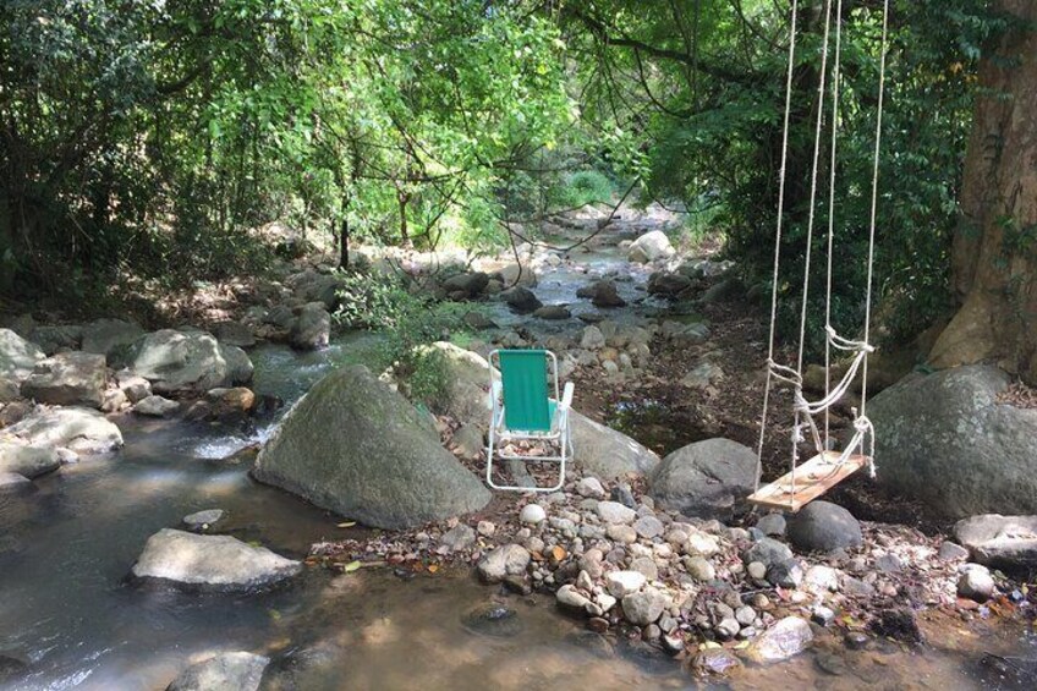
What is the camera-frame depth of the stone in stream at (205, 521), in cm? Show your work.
Edge pixels: (182, 523), (224, 512)
Actual span parallel to the image plane ≈ 29.3 cm
Span in pixels = √((224 − 182)² + (523 − 512)²) = 43 px
Focal length ≈ 770 px
Distance from the camera = focal length × actual span ÷ span in pixels = 770 × 29.3 ÷ 43 = 524.7 cm
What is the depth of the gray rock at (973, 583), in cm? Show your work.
Edge pixels: (977, 564), (977, 602)
Actual span parallel to the image plane ≈ 21.0 cm
Span in pixels = 602 − 564 = 38 px
Distance from the camera = focal length × actual span ÷ span in pixels = 770 × 21.0 ÷ 38 = 425.5 cm
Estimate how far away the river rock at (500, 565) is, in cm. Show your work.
Edge pixels: (476, 569), (530, 557)
Actual span parallel to the image plane ≈ 32.1 cm
Span in pixels = √((530 − 476)² + (569 − 557)²) = 55 px
Distance from the camera = focal length × actual span ÷ span in pixels = 770 × 32.1 ÷ 55 = 449.4 cm
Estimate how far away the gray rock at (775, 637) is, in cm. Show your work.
Edge pixels: (746, 655), (810, 626)
Actual span parallel to the image plane ≈ 34.7 cm
Span in pixels = √((810 − 746)² + (655 − 626)²) = 70 px
Distance from the camera = focal length × actual span ÷ span in pixels = 770 × 34.7 ÷ 70 = 381.7 cm
